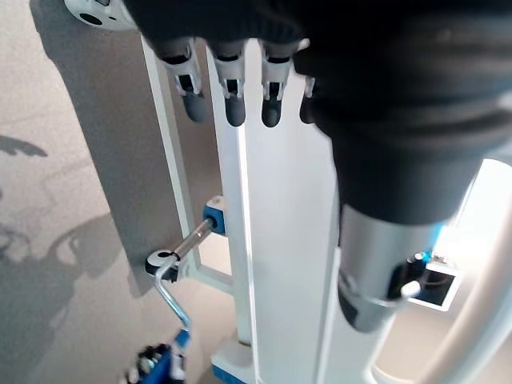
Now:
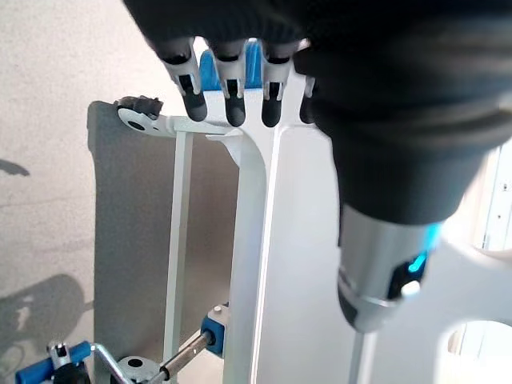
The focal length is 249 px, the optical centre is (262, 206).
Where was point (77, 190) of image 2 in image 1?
[52, 105]
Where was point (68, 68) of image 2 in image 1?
out of view
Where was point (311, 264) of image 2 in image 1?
[285, 135]
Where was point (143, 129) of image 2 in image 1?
[100, 22]
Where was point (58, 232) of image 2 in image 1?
[52, 150]
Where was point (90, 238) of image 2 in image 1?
[85, 154]
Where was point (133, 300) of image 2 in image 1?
[146, 207]
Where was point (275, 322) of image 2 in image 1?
[260, 197]
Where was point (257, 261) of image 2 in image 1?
[235, 143]
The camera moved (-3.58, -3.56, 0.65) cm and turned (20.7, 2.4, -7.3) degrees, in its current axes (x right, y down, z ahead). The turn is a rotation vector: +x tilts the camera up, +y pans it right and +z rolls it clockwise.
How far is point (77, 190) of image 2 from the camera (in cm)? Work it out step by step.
In image 1: (52, 105)
Lens distortion: small
Corrected for the turn = (52, 105) rotated by (-20.7, -2.4, 7.3) degrees = (62, 174)
Disparity in y = 174 - 190 = -16 px
Pixels from centre = 174 - 206 = -32 px
Depth = (focal length * move down - pixels from centre * move ahead) / disparity = (249 * (-3.56) - (-32) * 0.65) / (-16) = (-886.44 - (-20.8)) / (-16) = -865.64 / (-16) = 54.1 cm
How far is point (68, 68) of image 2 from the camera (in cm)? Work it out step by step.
In image 1: out of view, so can't triangulate
Depth by eye: about 50.1 cm
